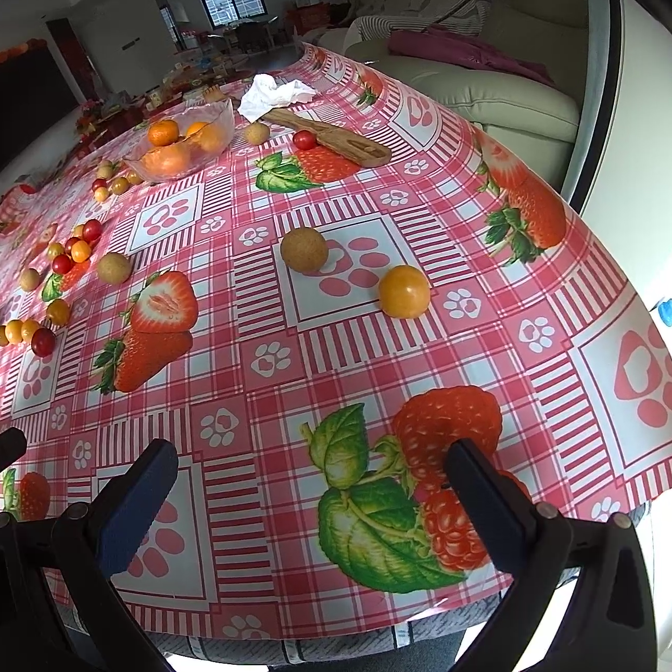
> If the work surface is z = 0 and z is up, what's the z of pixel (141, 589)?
Relative to the work surface, the height of pixel (141, 589) is 0.0 in.
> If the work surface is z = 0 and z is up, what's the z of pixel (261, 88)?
Measured up from the work surface, pixel (261, 88) is at 1.8 in.
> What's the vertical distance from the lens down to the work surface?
The camera is 5.0 in above the work surface.
